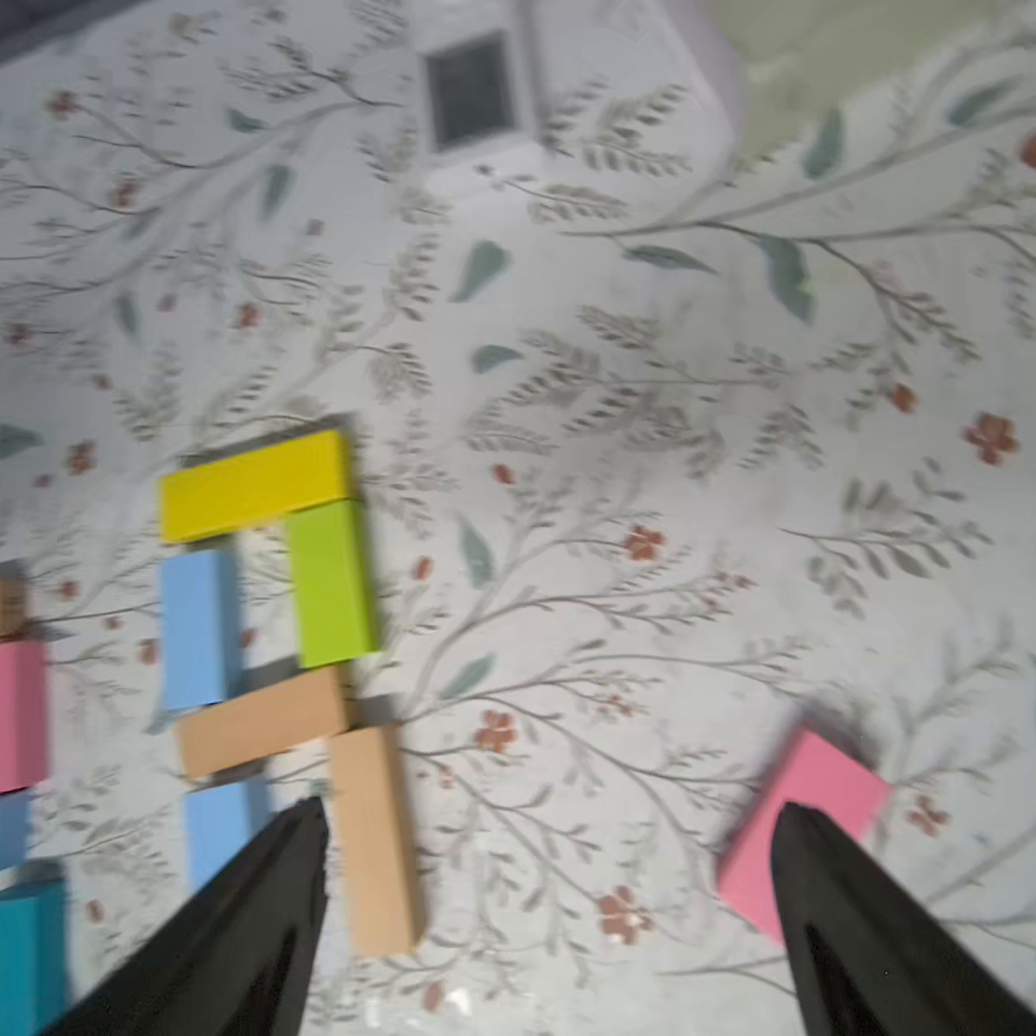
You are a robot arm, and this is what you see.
(1) Is the blue block @ x=198, y=577 thinner than 0.08 metres in width? True or false?
Solution: True.
(2) The pink block @ x=3, y=735 stays put; if you carried the green block @ x=325, y=530 there, would you move it right or left across the image?
Solution: Left.
(3) Estimate the width of the green block @ x=325, y=530: is it above 0.02 metres? True or false?
Solution: True.
(4) Is the plain tan block @ x=297, y=710 to the right of the pink block @ x=3, y=735 or to the left of it, in the image?
Solution: Right.
(5) From the camera's view, to reach the blue block @ x=198, y=577, which way must the pink block @ x=3, y=735 travel horizontally?
Solution: Right.
(6) vertically in the picture, does the blue block @ x=198, y=577 go down or up to reach the pink block @ x=3, y=735?
Solution: Down.
(7) Toward the pink block @ x=3, y=735, does the green block @ x=325, y=530 need to move up or down in the image?
Solution: Down.
